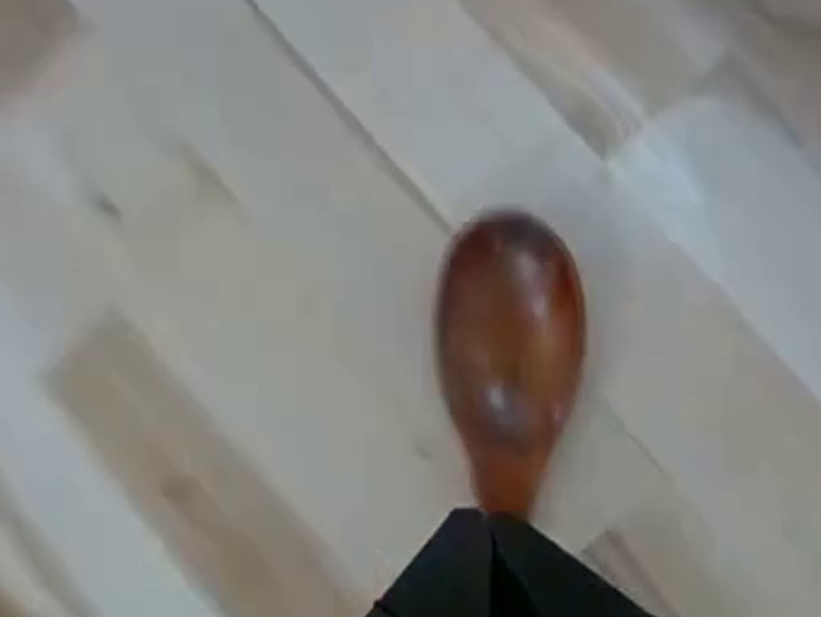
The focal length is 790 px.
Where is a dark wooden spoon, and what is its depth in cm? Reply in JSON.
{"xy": [511, 333], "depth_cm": 19.8}
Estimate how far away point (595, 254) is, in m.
0.222
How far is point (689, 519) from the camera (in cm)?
22.0
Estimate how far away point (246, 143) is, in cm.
24.1
